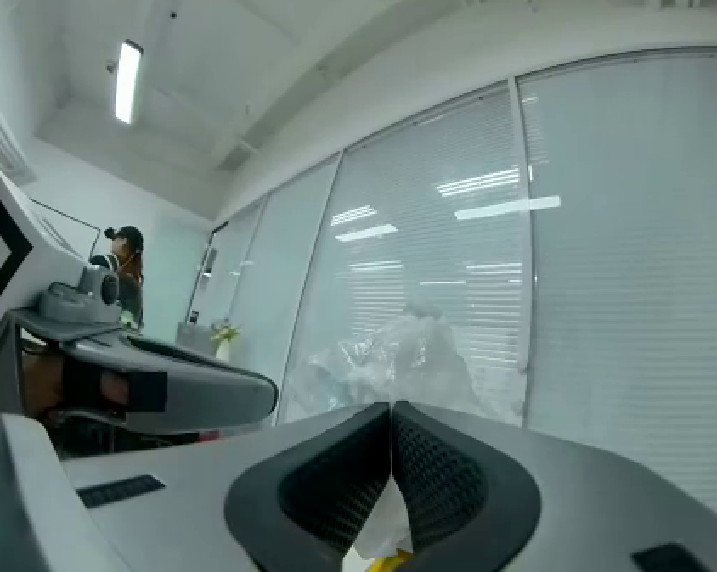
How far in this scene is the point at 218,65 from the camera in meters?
2.053

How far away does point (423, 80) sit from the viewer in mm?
1228

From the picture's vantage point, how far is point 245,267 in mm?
2158

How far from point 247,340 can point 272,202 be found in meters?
1.200

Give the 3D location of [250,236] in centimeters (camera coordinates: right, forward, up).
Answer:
(-100.1, 230.9, 44.4)

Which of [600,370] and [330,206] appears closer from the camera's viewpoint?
[600,370]

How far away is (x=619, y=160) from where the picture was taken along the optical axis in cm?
46.8

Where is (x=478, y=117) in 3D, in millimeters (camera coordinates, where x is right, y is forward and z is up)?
(496, 898, 731)

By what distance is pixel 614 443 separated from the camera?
0.352 meters

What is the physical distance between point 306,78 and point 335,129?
41.68 inches

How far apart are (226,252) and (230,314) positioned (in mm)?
986

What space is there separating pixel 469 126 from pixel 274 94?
2389mm

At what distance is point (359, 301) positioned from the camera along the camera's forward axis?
3.507 ft

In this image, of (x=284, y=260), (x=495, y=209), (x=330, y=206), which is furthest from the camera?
(x=284, y=260)

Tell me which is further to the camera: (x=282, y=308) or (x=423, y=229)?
(x=282, y=308)

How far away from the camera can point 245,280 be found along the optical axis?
6.746ft

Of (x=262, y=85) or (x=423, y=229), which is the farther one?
(x=262, y=85)

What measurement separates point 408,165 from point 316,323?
863mm

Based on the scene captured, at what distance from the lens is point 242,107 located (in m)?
2.656

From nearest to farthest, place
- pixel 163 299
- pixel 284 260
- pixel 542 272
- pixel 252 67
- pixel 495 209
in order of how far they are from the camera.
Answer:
pixel 542 272 → pixel 495 209 → pixel 284 260 → pixel 252 67 → pixel 163 299

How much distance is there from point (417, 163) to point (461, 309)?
722 mm

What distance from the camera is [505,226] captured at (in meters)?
0.702

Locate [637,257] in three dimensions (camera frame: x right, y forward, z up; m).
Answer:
(0.680, 0.408, 0.065)
